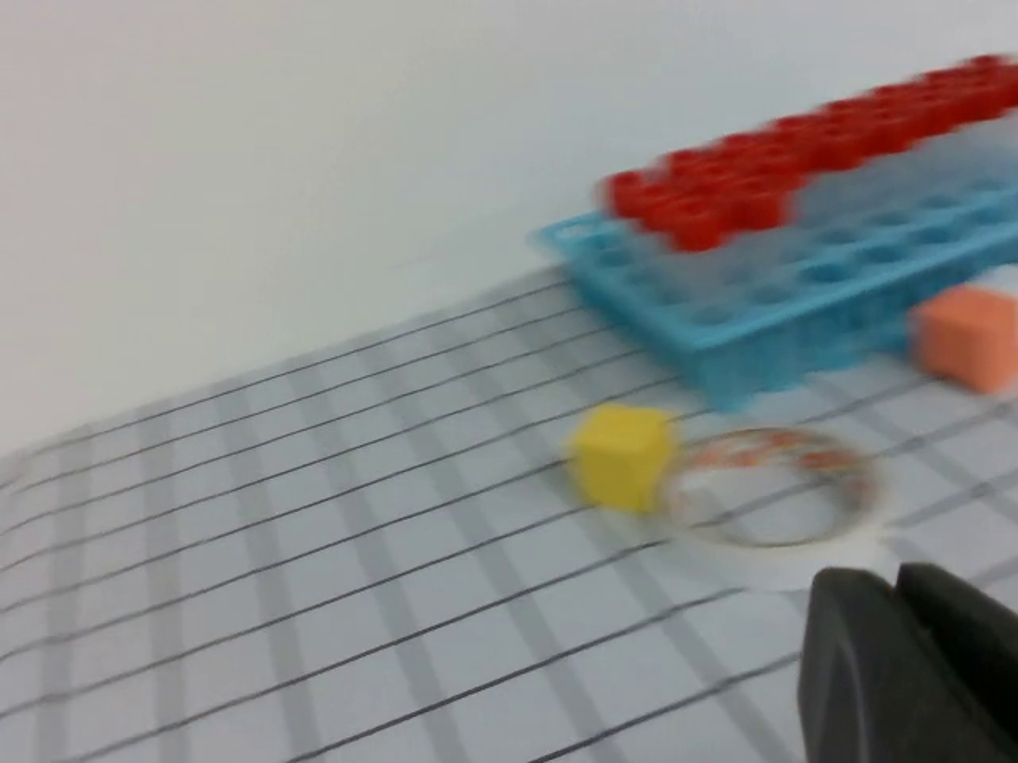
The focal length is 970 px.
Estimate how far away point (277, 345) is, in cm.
65.9
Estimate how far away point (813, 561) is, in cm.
36.2
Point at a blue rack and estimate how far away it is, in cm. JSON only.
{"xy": [861, 274], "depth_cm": 48.0}
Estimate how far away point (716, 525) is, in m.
0.41
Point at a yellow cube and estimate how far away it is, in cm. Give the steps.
Pixel: (624, 445)
Endpoints: (609, 506), (634, 407)
Span in pixels = sqrt((634 - 609)**2 + (506 - 407)**2) = 102 px
Physical span ~ 4.6 cm
Distance = focal length * physical span / span in pixels = 970 * 4.6 / 102 = 43.7 cm
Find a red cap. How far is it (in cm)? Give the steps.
Pixel: (697, 226)
Endpoints: (672, 228), (724, 228)
Span in pixels = 724 - 672 = 52 px
Physical span ~ 2.4 cm
Distance = focal length * physical span / span in pixels = 970 * 2.4 / 52 = 44.8 cm
